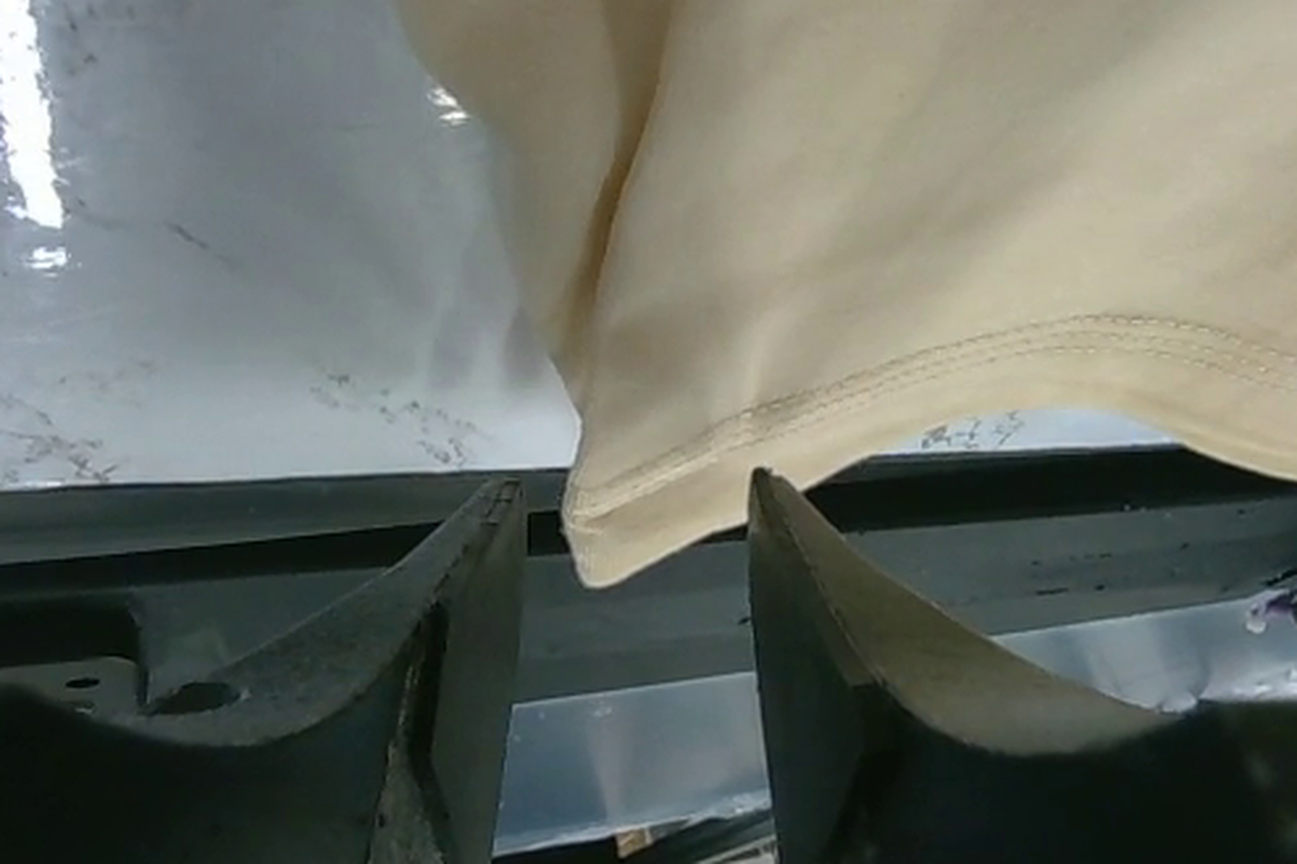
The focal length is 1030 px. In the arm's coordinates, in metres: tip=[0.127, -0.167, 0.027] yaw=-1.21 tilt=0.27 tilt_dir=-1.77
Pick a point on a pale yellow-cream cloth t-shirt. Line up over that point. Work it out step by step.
Pale yellow-cream cloth t-shirt: pixel (933, 80)
Where the gripper would land: (630, 500)
Gap right in the image: about 0.036 m
Gap up in the image: about 0.062 m
Image right, in the arm's axes = (cos(yaw), sin(yaw)) = (cos(-1.21), sin(-1.21)) = (0.353, -0.936)
Image up, in the arm's axes = (-sin(yaw), cos(yaw)) = (0.936, 0.353)
Move = gap right * image right + gap up * image up = 0.036 * (0.353, -0.936) + 0.062 * (0.936, 0.353) = (0.071, -0.012) m
New position = tip + move = (0.127, -0.167) + (0.071, -0.012) = (0.198, -0.179) m
Length of the move = sqrt(0.071^2 + (-0.012)^2) = 0.072 m
Lined up before the move (within 0.02 m)? 0.072 >= 0.02, so no
